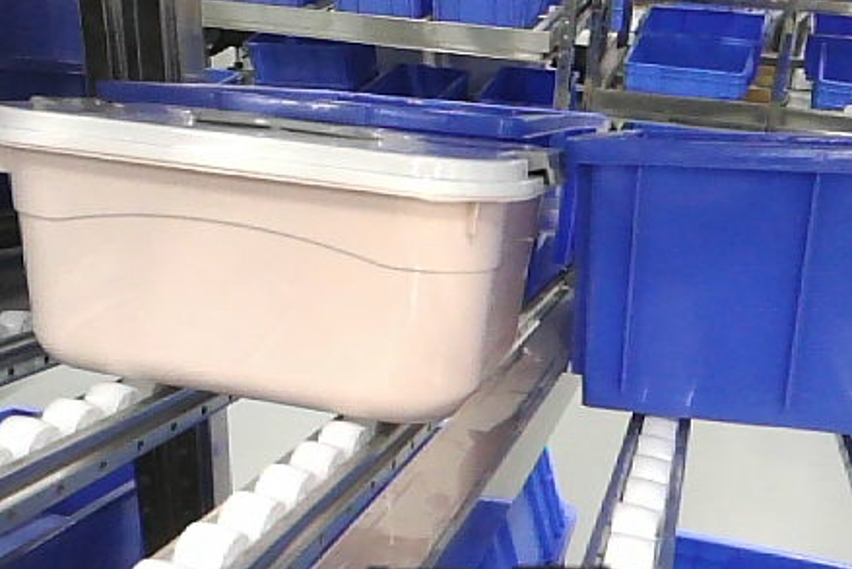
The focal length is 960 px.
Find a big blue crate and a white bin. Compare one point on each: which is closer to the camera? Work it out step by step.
Big blue crate: pixel (841, 286), depth ≈ 55.6 cm
White bin: pixel (311, 268), depth ≈ 50.4 cm
Compare the depths: 50.4 < 55.6
Closer to the camera: white bin
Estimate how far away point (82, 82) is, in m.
0.897
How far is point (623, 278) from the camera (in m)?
0.583
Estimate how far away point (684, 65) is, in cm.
267.9
